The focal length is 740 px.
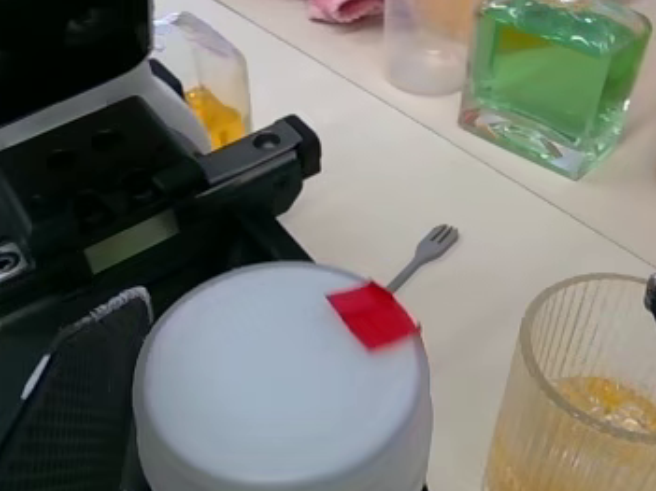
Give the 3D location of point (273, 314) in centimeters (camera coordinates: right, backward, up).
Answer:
(-0.7, -9.8, -0.9)

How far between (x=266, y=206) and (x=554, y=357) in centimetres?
14.6

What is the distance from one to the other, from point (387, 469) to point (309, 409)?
1.1 centimetres

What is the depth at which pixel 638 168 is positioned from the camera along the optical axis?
45.0cm

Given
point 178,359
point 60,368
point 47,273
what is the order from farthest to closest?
point 47,273
point 178,359
point 60,368

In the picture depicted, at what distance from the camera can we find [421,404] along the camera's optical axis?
90mm

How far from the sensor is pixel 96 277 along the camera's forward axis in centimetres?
14.0

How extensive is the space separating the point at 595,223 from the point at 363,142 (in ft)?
0.495

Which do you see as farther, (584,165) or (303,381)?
(584,165)

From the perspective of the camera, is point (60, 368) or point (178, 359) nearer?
point (60, 368)

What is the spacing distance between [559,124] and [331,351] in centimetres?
37.4

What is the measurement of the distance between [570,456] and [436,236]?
0.192 meters

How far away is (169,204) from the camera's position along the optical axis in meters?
0.140

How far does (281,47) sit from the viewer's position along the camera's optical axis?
563mm

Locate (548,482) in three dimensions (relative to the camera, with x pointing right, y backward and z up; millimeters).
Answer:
(72, -238, -77)

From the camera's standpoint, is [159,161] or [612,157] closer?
[159,161]

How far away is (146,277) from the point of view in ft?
0.485

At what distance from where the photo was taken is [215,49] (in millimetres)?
329

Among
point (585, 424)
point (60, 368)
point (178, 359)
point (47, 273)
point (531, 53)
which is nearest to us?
point (60, 368)

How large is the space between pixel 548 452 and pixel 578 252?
18.6 cm

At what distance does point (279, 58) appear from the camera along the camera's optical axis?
1.807 ft

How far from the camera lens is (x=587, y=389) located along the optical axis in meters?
0.260

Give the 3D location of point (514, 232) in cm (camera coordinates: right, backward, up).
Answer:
(10.4, -40.8, 0.7)
